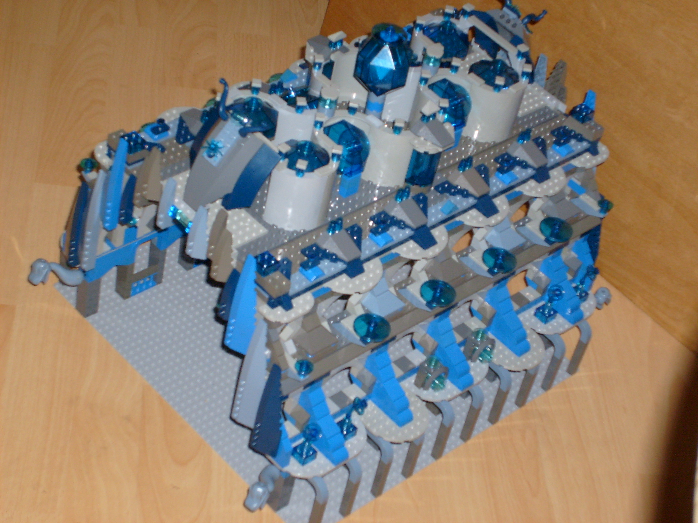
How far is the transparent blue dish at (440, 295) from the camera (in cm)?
142.6
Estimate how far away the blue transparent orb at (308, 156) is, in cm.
136.2
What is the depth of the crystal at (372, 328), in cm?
138.7
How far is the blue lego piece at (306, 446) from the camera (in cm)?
139.4
